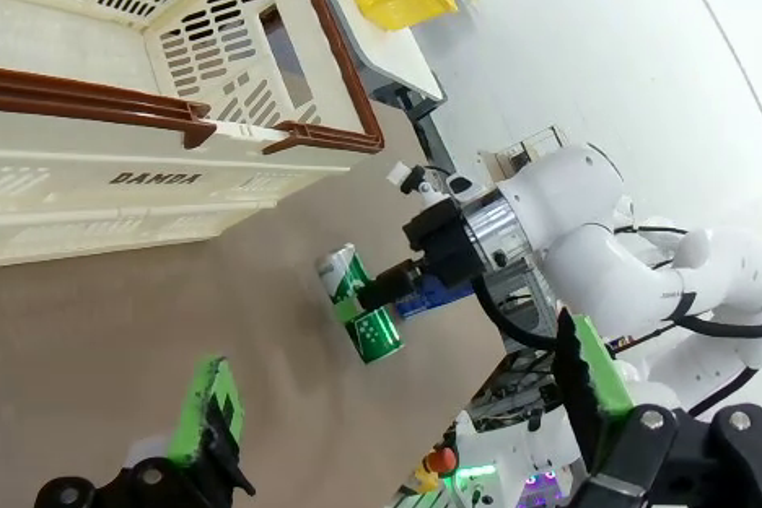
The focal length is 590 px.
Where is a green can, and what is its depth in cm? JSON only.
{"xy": [372, 331], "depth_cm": 66.2}
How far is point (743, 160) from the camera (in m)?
3.856
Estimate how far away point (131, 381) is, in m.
0.411
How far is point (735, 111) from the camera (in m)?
3.852
